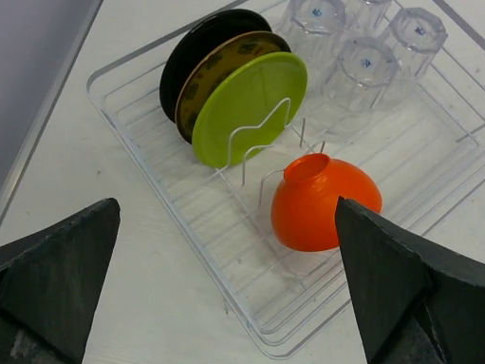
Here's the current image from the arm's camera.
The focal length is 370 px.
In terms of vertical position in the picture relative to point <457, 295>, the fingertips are further up.
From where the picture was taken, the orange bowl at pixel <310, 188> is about 33.7 centimetres away.
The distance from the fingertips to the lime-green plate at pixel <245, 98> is 23.1 centimetres.
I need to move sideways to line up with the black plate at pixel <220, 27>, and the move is 1.3 centimetres to the left.
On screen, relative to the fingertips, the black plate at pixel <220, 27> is higher.
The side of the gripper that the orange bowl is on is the right.
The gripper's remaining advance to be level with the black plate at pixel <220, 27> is 25.4 centimetres.
